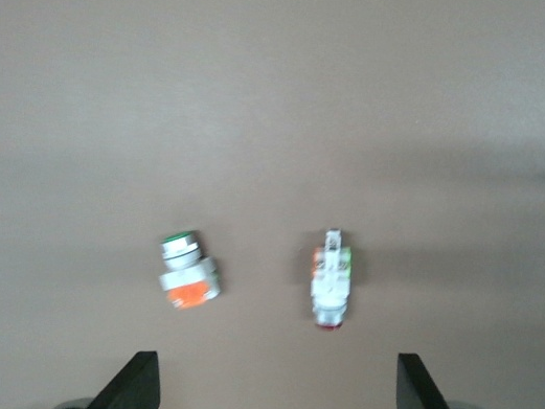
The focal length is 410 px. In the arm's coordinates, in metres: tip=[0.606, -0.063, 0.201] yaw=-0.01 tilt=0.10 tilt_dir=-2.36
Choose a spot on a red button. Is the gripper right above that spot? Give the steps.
Red button: pixel (332, 282)
Spot straight below the gripper: (308, 255)
Offset right in the image ≈ 0.021 m
Offset up in the image ≈ -0.014 m
Image right, in the arm's axes = (cos(yaw), sin(yaw)) = (cos(-0.01), sin(-0.01)) = (1.000, -0.010)
Image up, in the arm's axes = (-sin(yaw), cos(yaw)) = (0.010, 1.000)
Move = offset right × image right + offset up × image up = 0.021 × (1.000, -0.010) + (-0.014) × (0.010, 1.000) = (0.021, -0.014) m
Target = tip + move = (0.606, -0.063) + (0.021, -0.014) = (0.627, -0.077) m
Length of the move = √(0.021² + (-0.014)²) = 0.025 m
Lined up (within 0.02 m)? 0.025 ≥ 0.02, so no
